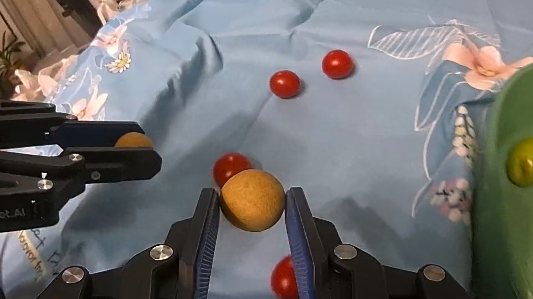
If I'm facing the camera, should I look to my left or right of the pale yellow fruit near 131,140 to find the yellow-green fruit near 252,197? Left
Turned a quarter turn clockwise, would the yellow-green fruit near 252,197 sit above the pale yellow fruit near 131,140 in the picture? No
